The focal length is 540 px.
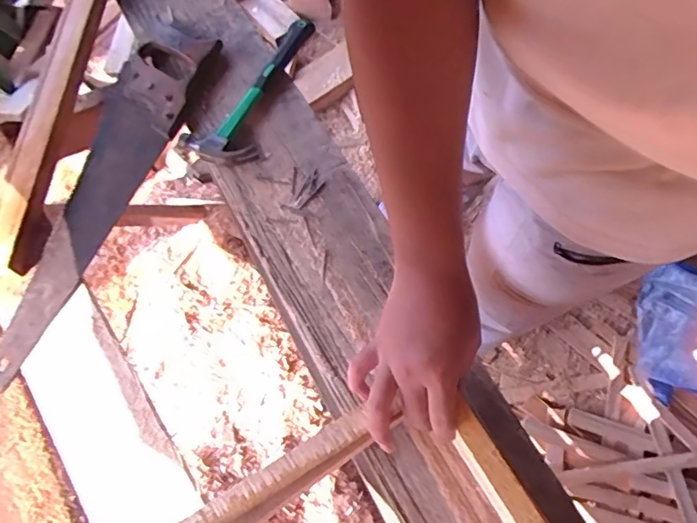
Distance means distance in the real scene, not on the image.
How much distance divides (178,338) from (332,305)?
0.590 meters

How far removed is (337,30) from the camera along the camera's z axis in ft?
5.090

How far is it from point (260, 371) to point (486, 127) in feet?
2.347

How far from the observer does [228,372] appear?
1072 millimetres

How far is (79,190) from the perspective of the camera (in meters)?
0.676

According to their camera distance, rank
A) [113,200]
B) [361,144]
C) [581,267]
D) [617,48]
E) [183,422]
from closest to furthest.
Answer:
[617,48]
[581,267]
[113,200]
[183,422]
[361,144]

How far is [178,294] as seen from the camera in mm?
1129

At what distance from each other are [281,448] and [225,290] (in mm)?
357

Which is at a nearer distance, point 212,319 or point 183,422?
point 183,422

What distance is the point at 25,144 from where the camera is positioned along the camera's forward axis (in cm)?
66.0

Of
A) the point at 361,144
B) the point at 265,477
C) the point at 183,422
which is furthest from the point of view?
the point at 361,144

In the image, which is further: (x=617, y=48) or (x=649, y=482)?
(x=649, y=482)

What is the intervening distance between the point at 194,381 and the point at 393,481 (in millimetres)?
631

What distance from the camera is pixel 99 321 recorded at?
1.996ft

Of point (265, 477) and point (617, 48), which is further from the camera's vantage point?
point (265, 477)

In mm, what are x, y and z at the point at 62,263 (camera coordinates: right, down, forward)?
(-331, 2, 634)

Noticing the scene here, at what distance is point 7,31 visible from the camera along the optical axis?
5.025 feet

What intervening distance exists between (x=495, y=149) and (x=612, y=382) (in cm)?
87.4

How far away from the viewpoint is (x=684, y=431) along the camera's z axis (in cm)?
113.4

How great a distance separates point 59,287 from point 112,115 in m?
0.234

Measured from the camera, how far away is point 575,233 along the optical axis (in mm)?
518

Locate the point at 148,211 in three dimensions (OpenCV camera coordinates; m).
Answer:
(-0.399, -0.099, 1.092)

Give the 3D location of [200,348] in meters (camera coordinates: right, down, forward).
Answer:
(-0.296, 0.174, 1.095)
